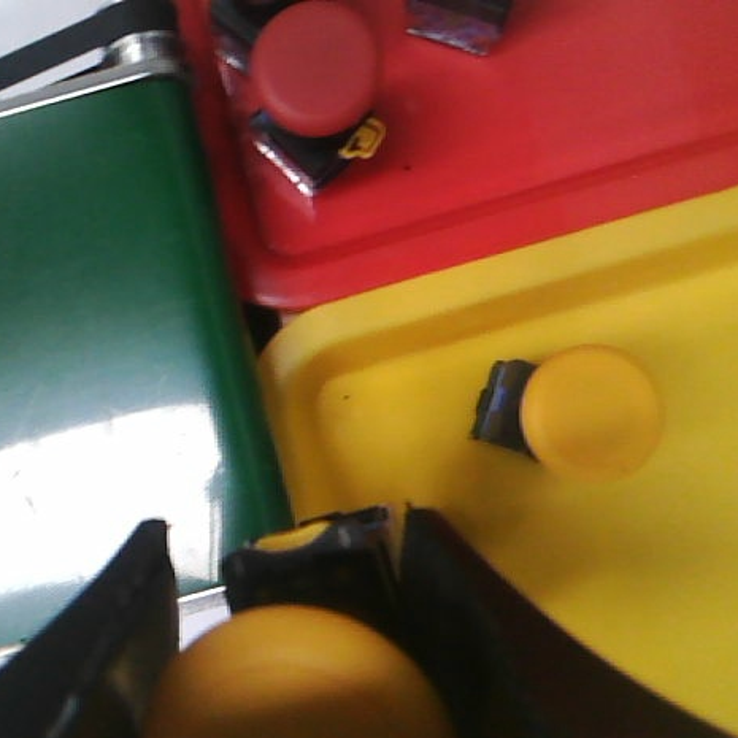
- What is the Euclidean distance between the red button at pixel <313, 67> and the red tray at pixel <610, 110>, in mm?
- As the crow flies, the red button at pixel <313, 67> to the red tray at pixel <610, 110> is 137 mm.
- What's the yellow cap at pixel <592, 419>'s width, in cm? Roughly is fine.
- From the image, the width of the yellow cap at pixel <592, 419> is estimated at 4 cm.
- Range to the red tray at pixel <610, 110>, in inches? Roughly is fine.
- Measured from the camera, the red tray at pixel <610, 110> is 12 in away.
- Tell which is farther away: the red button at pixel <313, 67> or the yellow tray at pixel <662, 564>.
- Looking at the red button at pixel <313, 67> and the yellow tray at pixel <662, 564>, the one further back is the yellow tray.
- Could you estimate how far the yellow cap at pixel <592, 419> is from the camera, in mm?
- The range from the camera to the yellow cap at pixel <592, 419> is 214 mm.
